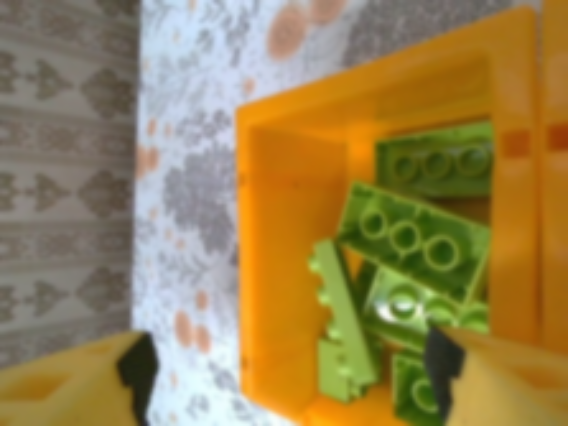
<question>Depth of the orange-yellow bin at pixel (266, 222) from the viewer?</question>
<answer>approx. 6.6 inches</answer>
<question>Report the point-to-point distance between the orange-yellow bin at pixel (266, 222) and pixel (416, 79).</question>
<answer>approx. 3.5 inches</answer>
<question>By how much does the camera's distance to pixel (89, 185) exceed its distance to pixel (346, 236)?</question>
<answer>approx. 12.4 inches</answer>
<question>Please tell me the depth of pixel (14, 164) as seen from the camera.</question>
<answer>approx. 16.5 inches</answer>
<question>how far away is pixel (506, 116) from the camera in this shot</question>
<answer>approx. 3.5 inches</answer>
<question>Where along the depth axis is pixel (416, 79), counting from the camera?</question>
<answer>approx. 4.4 inches</answer>
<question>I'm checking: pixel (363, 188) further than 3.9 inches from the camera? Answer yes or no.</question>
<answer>yes</answer>
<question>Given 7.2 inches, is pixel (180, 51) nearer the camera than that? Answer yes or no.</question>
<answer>no</answer>
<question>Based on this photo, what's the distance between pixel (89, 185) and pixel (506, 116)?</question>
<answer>approx. 20.3 inches</answer>
